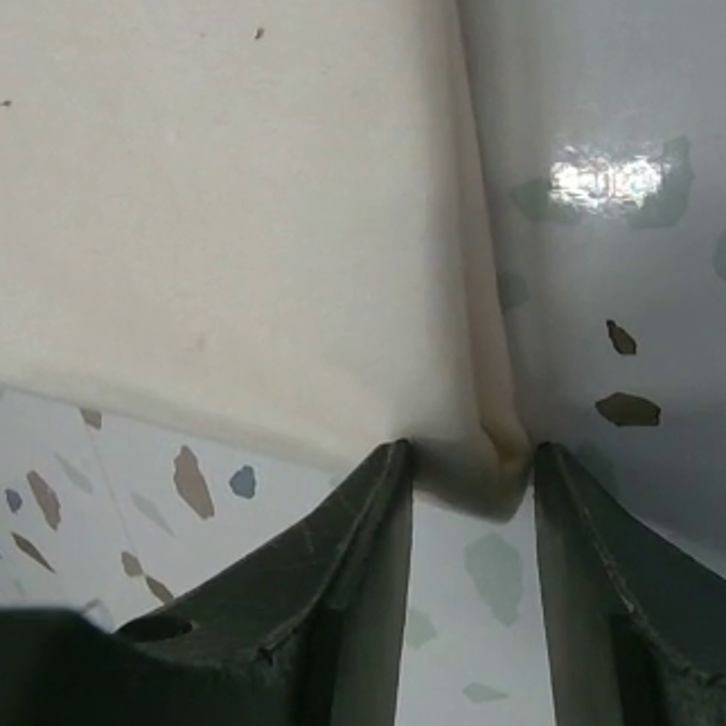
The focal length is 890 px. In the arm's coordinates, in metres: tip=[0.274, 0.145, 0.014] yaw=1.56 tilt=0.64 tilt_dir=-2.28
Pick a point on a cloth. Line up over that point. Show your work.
Cloth: pixel (109, 131)
Where the gripper would land: (473, 464)
Offset right in the picture: about -0.081 m
Offset up in the picture: about 0.046 m
Picture right, in the arm's axes = (cos(yaw), sin(yaw)) = (cos(1.56), sin(1.56)) = (0.011, 1.000)
Picture up, in the arm's axes = (-sin(yaw), cos(yaw)) = (-1.000, 0.011)
Move = offset right * picture right + offset up * picture up = -0.081 * (0.011, 1.000) + 0.046 * (-1.000, 0.011) = (-0.047, -0.080) m
Goal = tip + move = (0.274, 0.145) + (-0.047, -0.080) = (0.227, 0.065) m
Distance to move = sqrt((-0.047)^2 + (-0.080)^2) = 0.093 m
Lined up before moving (within 0.02 m)? 0.093 >= 0.02, so no
